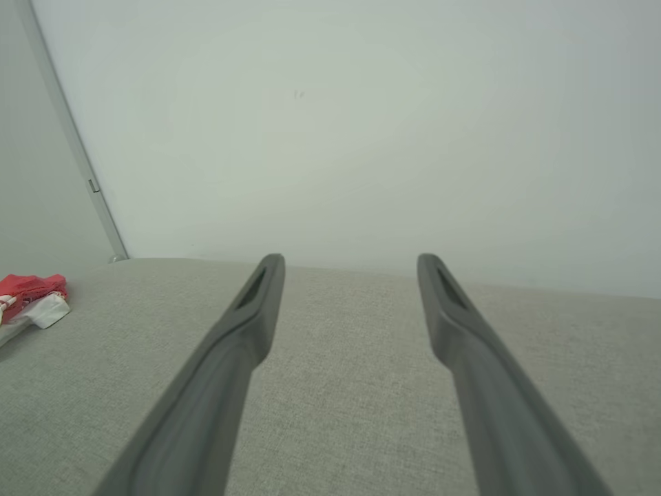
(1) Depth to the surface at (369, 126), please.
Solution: about 57 cm
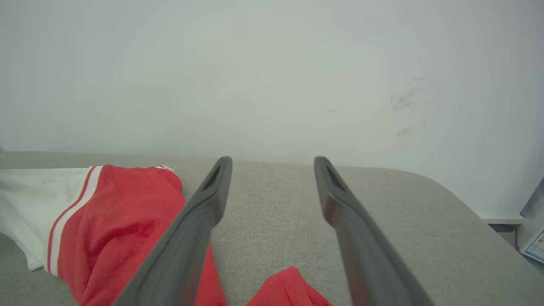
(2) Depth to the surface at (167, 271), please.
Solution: about 6 cm
